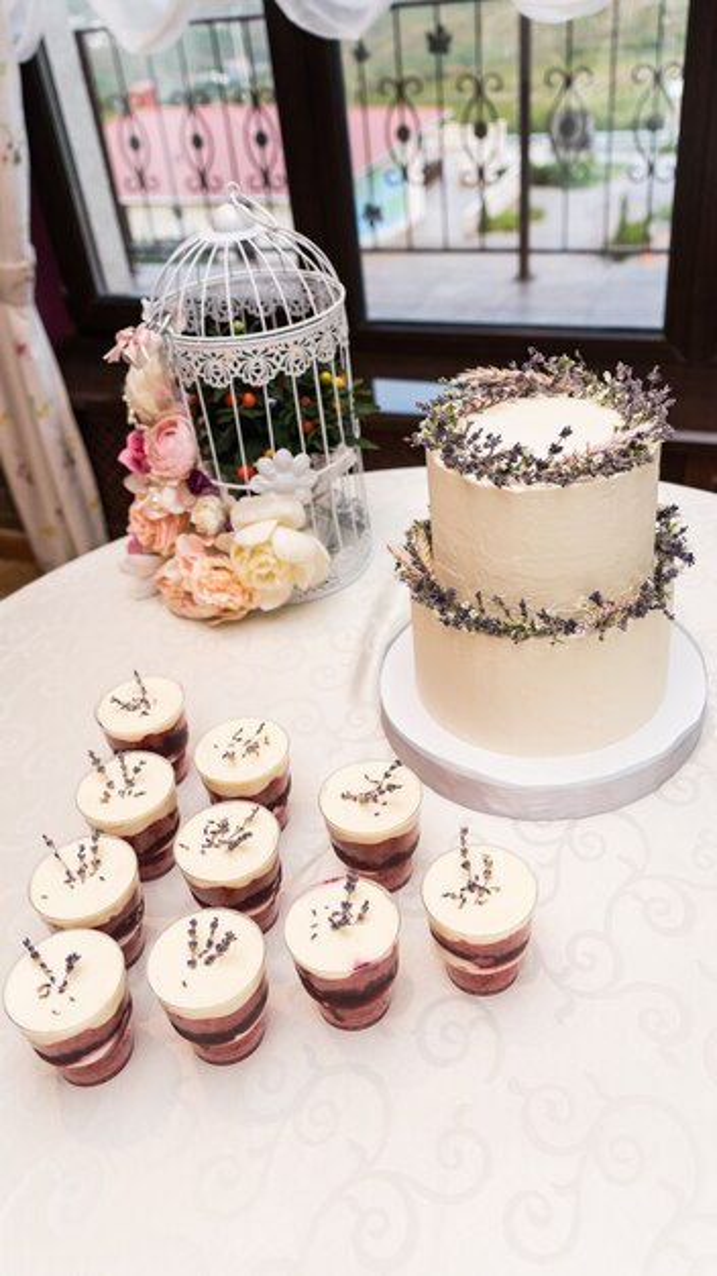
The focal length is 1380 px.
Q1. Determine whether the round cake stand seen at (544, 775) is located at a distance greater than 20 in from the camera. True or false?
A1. true

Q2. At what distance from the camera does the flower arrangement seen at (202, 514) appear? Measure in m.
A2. 1.222 m

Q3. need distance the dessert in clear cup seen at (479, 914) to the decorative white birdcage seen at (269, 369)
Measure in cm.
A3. 53.0 cm

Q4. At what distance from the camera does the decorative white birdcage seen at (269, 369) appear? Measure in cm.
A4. 116.6 cm

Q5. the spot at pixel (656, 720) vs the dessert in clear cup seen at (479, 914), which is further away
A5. the spot at pixel (656, 720)

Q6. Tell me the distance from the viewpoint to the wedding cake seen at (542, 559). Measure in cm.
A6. 94.0 cm

